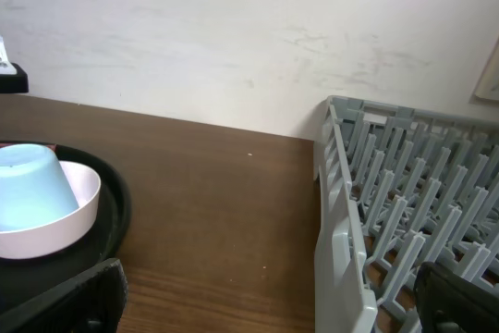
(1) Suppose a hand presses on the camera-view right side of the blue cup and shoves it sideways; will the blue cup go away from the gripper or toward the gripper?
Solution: away from the gripper
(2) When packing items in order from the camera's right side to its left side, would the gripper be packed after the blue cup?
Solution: no
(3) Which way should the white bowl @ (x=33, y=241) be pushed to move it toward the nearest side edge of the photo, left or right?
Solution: left
